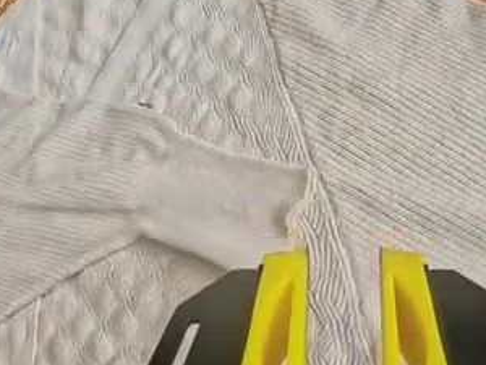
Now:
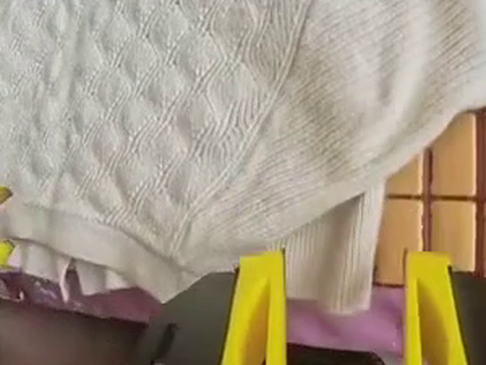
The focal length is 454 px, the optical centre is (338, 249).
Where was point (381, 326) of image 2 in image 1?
out of view
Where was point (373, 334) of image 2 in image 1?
out of view
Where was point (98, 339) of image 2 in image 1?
out of view
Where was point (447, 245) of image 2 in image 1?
out of view
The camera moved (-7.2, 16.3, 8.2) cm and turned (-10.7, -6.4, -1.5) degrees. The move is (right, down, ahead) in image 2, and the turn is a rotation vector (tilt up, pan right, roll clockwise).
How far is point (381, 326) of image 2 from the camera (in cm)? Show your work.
Match in image 1: out of view, so can't triangulate
Depth by eye: about 24.6 cm
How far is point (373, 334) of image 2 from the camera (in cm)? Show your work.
Match in image 1: out of view, so can't triangulate
Depth by eye: about 25.0 cm
